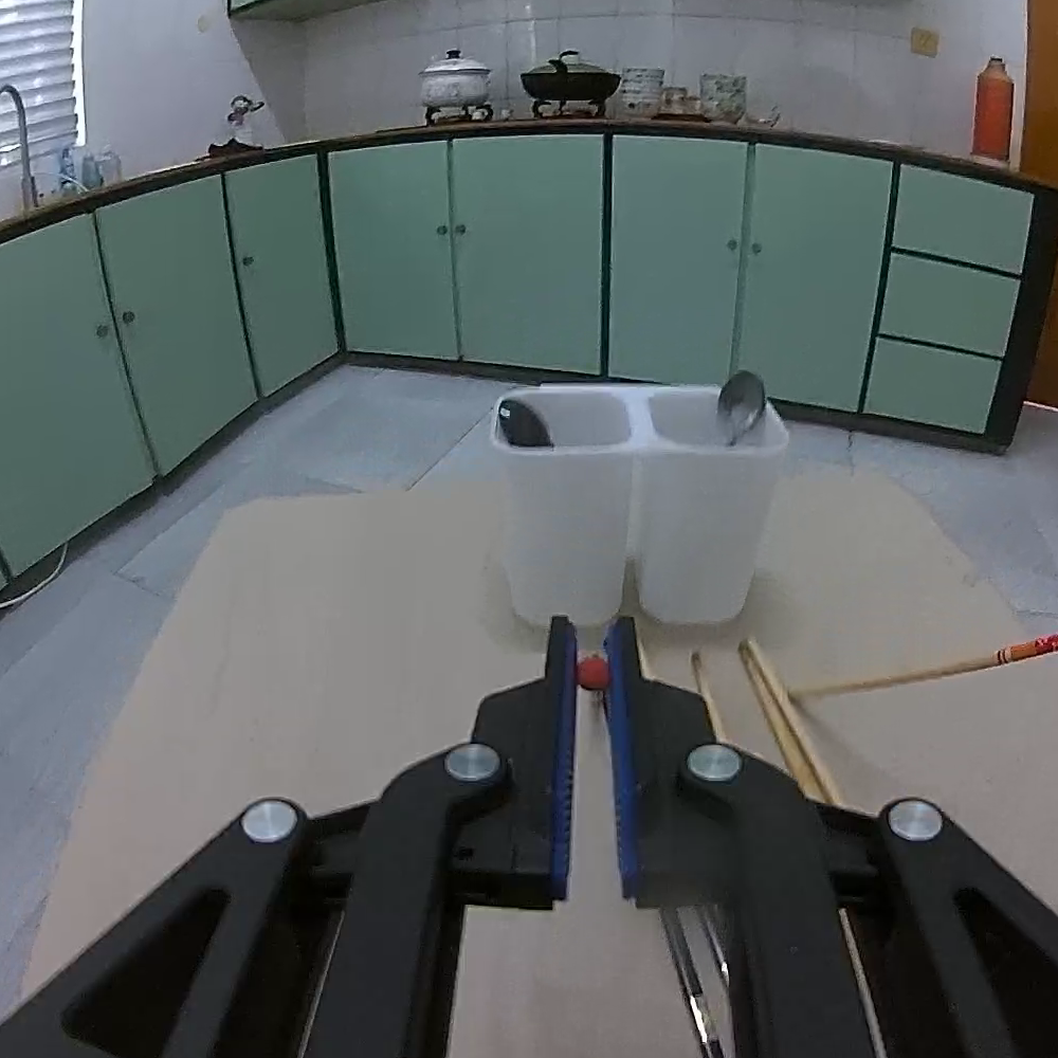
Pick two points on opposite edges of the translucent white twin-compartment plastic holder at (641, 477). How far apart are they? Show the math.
Real size ~ 13.4 cm
Edges: (506, 505), (769, 505)
Apparent size = 769 - 506 = 263 px
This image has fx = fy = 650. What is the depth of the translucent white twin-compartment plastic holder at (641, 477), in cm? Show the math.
Distance = focal length * real size / apparent size = 650 * 13.4 / 263 = 33.1 cm
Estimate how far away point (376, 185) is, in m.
1.732
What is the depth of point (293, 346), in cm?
182.4
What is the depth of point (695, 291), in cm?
162.6
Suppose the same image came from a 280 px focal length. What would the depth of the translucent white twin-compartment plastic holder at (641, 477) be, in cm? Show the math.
Distance = focal length * real size / apparent size = 280 * 13.4 / 263 = 14.3 cm
